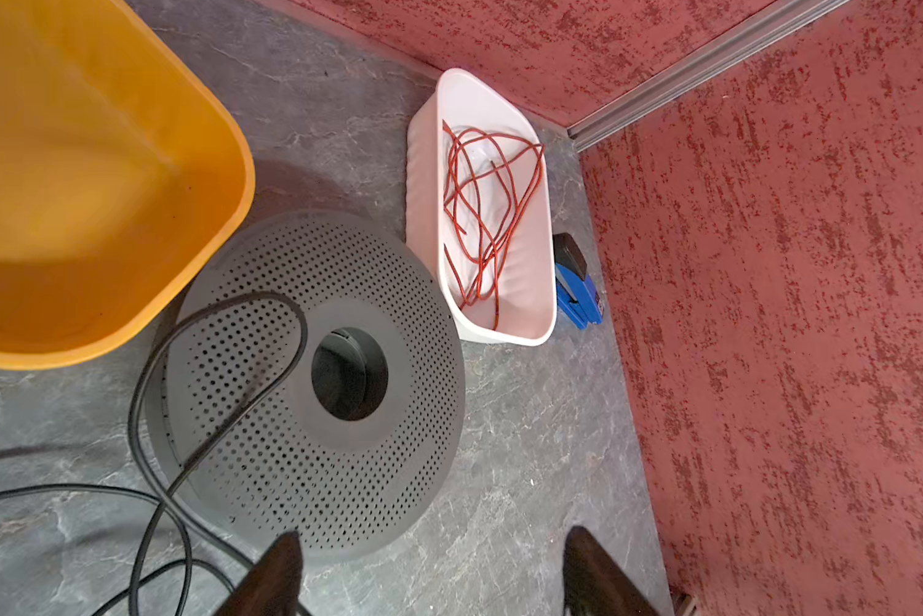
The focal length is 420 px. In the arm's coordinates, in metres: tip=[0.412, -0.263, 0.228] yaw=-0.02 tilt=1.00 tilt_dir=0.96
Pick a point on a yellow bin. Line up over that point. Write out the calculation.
Yellow bin: pixel (7, 171)
Going straight down, the gripper lands at: (228, 504)
Gap right in the image ~ -0.112 m
Gap up in the image ~ 0.155 m
Image right, in the arm's axes = (cos(yaw), sin(yaw)) = (cos(-0.02), sin(-0.02)) = (1.000, -0.020)
Image up, in the arm's axes = (-sin(yaw), cos(yaw)) = (0.020, 1.000)
Move = gap right * image right + gap up * image up = -0.112 * (1.000, -0.020) + 0.155 * (0.020, 1.000) = (-0.109, 0.157) m
Goal = tip + move = (0.412, -0.263) + (-0.109, 0.157) = (0.303, -0.106) m
Length of the move = sqrt((-0.109)**2 + 0.157**2) = 0.191 m
Already lined up (within 0.02 m)? 0.191 >= 0.02, so no
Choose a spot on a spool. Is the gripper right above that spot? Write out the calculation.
Spool: pixel (320, 435)
Going straight down, the gripper lands at: (228, 504)
Gap right in the image ~ 0.046 m
Gap up in the image ~ 0.031 m
Image right, in the arm's axes = (cos(yaw), sin(yaw)) = (cos(-0.02), sin(-0.02)) = (1.000, -0.020)
Image up, in the arm's axes = (-sin(yaw), cos(yaw)) = (0.020, 1.000)
Move = gap right * image right + gap up * image up = 0.046 * (1.000, -0.020) + 0.031 * (0.020, 1.000) = (0.047, 0.030) m
Goal = tip + move = (0.412, -0.263) + (0.047, 0.030) = (0.459, -0.233) m
Length of the move = sqrt(0.047**2 + 0.030**2) = 0.056 m
Lined up (within 0.02 m)? 0.056 >= 0.02, so no
